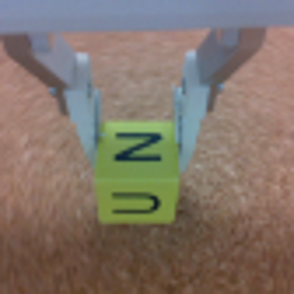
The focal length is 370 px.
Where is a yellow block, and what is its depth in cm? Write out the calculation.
Pixel: (138, 166)
Endpoints: (96, 173), (176, 173)
Apparent size = 176 − 96 = 80 px
Actual size ≈ 3.7 cm
Distance = focal length × actual size ÷ apparent size = 370 × 3.7 ÷ 80 = 17.1 cm
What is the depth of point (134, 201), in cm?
18.6
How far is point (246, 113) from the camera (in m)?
0.252
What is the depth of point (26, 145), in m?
0.225
